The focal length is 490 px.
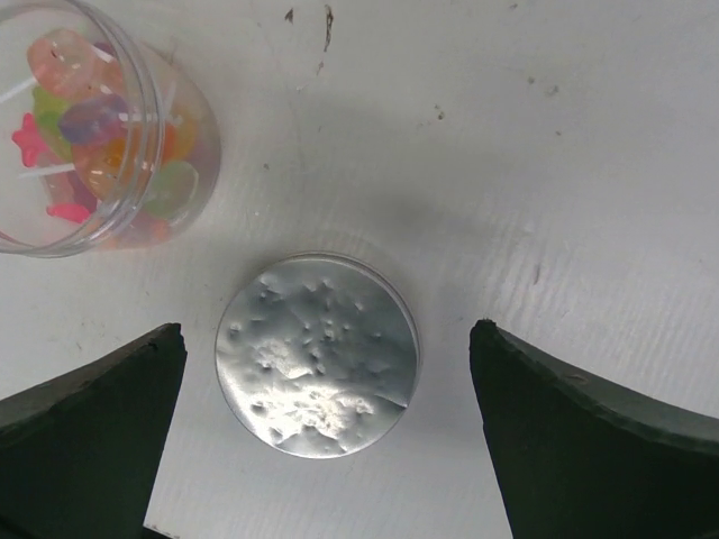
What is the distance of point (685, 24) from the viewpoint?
18.5 centimetres

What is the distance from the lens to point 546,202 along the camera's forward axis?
0.631 feet

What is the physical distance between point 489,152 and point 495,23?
0.161 ft

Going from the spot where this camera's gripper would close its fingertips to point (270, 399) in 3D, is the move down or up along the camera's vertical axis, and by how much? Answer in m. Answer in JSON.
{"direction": "down", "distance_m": 0.033}

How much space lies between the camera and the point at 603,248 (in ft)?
0.631

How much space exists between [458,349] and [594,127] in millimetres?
100

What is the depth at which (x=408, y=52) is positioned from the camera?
192mm

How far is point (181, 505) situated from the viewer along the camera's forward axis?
212 mm

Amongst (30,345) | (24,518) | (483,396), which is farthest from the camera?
(30,345)

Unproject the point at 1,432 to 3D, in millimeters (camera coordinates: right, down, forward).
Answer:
(-51, 23, 65)

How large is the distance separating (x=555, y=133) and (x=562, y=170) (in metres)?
0.014

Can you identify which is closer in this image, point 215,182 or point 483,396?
point 483,396

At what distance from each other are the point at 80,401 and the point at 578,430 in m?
0.089

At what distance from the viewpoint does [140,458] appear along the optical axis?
0.364ft

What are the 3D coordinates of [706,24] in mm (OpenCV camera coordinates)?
(126, -90, 185)

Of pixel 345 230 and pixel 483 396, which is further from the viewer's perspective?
pixel 345 230

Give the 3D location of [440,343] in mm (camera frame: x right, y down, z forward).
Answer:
(33, 30, 199)

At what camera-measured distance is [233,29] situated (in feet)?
0.644

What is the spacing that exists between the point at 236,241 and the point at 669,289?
17.1cm

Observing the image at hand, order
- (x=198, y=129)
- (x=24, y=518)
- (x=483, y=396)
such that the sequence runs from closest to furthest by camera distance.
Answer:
1. (x=24, y=518)
2. (x=483, y=396)
3. (x=198, y=129)

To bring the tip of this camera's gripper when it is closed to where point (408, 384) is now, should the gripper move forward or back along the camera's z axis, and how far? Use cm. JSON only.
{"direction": "forward", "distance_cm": 4.1}

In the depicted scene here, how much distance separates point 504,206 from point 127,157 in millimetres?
137

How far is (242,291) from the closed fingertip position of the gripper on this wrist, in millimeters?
58

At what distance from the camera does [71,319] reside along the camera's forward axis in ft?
0.689

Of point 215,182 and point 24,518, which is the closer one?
point 24,518

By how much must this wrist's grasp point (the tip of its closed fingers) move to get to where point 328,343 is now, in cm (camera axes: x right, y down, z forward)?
(-0.2, 1.0, 4.4)

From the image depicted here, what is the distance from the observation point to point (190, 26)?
0.647 feet
